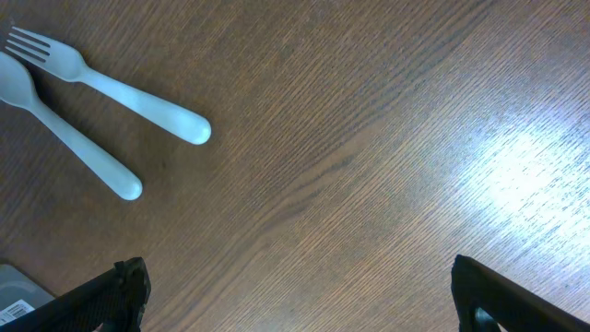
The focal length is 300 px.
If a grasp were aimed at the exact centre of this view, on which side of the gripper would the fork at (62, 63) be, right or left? left
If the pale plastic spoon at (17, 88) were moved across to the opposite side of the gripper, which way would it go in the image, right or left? right
